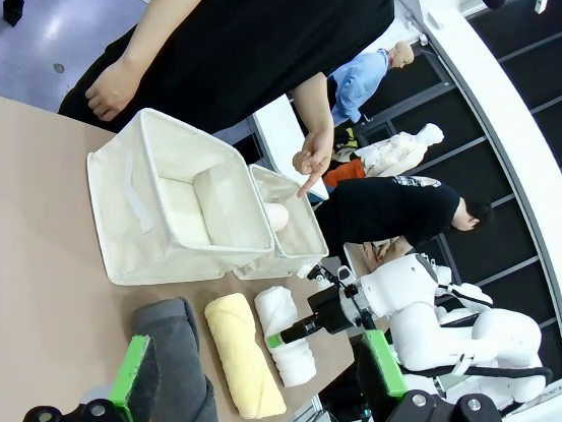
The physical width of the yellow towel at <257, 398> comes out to 70 millimeters.
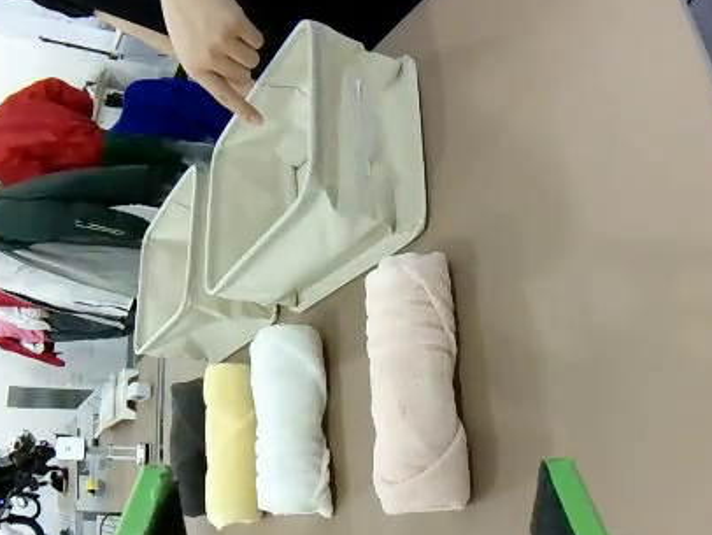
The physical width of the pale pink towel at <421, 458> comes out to 65 millimeters.
